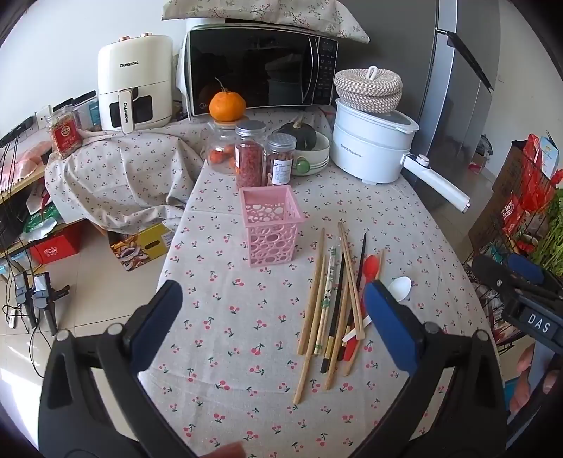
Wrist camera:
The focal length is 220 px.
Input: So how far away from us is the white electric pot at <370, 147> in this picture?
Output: 44.5 centimeters
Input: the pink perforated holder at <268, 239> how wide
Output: 7.4 centimeters
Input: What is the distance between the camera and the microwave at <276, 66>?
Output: 48.8 centimeters
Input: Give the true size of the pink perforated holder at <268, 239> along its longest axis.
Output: 11.8 centimeters
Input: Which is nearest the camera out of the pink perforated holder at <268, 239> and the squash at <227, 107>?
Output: the pink perforated holder
